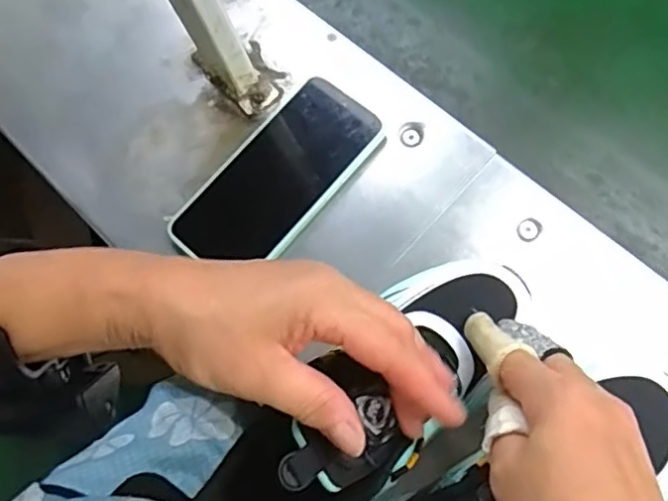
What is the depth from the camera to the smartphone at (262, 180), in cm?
43.3
